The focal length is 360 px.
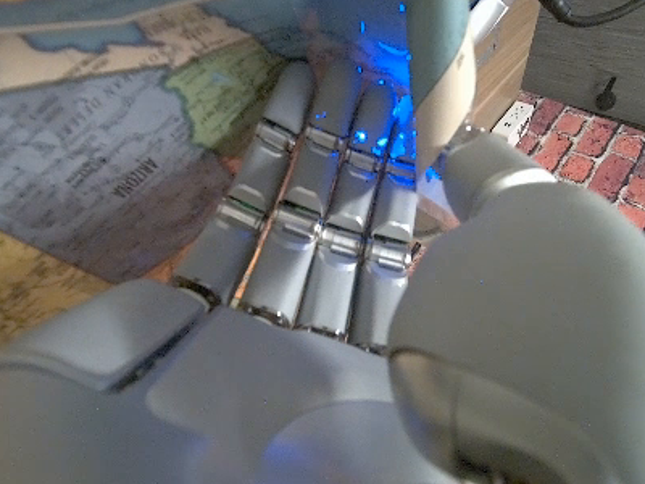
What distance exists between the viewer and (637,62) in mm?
1585

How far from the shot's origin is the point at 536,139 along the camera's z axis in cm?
90.5

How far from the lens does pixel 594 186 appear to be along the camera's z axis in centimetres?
76.9

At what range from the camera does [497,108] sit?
0.801 m

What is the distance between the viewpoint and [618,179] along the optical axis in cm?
76.9

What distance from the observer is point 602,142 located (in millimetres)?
853

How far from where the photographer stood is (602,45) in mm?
1668
